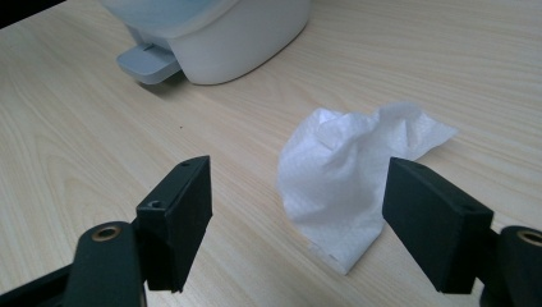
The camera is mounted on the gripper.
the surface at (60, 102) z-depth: 29.5 cm.
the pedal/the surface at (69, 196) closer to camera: The surface at (69, 196).
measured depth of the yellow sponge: Not in this picture.
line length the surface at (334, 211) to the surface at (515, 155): 12.6 cm.
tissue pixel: (352, 166)
